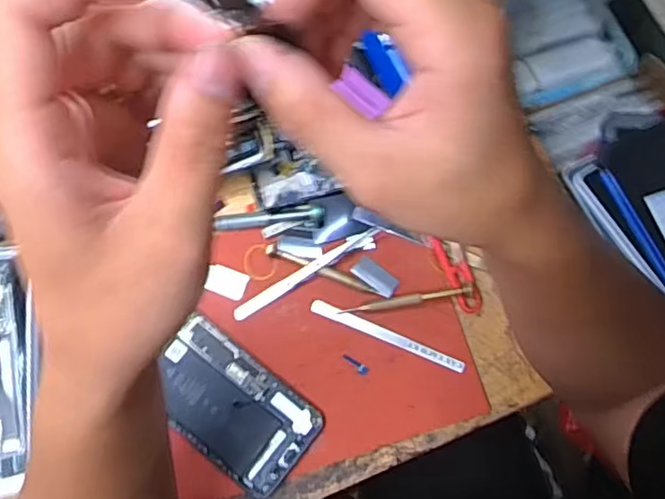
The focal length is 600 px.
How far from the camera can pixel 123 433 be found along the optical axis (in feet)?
0.860

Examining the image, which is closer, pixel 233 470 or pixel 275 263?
pixel 233 470

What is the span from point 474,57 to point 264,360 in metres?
0.337

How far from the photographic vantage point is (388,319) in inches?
18.74

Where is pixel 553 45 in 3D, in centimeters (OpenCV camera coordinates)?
(25.1, -23.2, 66.9)

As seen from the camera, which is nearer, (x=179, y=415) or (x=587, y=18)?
(x=179, y=415)

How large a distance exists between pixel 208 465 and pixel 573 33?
0.587m

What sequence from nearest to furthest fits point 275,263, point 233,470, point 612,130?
1. point 233,470
2. point 275,263
3. point 612,130

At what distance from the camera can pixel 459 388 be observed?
1.509 feet

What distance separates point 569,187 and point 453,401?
22.1 cm

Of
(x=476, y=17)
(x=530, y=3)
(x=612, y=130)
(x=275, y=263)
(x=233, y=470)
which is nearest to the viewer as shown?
(x=476, y=17)

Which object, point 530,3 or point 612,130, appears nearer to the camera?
point 612,130

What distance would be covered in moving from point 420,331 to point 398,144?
29.5 cm

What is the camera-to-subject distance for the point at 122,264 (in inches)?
7.67

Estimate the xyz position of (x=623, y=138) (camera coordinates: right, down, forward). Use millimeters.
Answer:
(269, -102, 541)

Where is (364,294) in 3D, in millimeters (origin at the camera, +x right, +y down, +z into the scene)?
(26, 37, 483)

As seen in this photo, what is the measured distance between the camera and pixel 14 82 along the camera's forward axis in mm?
173

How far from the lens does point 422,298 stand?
0.475m

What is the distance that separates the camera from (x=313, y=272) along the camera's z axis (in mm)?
488

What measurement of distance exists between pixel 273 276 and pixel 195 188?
0.990 ft

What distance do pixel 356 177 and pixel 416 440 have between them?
1.001 ft

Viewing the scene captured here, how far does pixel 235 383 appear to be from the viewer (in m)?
0.464

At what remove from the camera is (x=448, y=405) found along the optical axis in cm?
45.8
